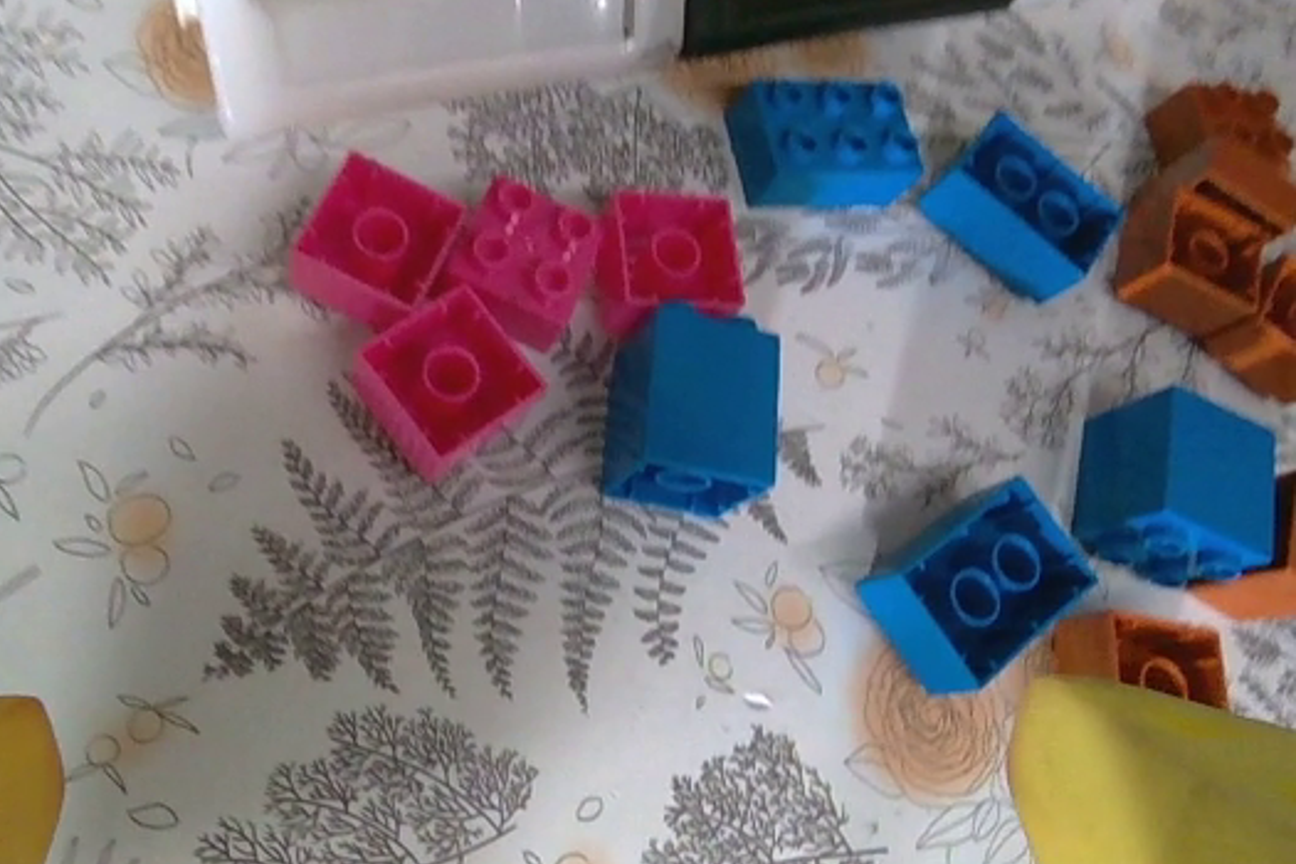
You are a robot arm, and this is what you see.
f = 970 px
After releasing the pink lego at column 371, row 248, which way in the camera image should the wrist move to get to the pink brick at column 667, row 248, right or left? -> right
Which arrow key, right or left, moves a cursor on this image from the pink lego at column 371, row 248 toward the pink brick at column 667, row 248? -> right
Looking at this photo directly, which side of the picture is the orange-brown brick at column 1129, row 648 on, right or left? -> right
Would turning the camera right reduce the error in centring the orange-brown brick at column 1129, row 648? -> yes
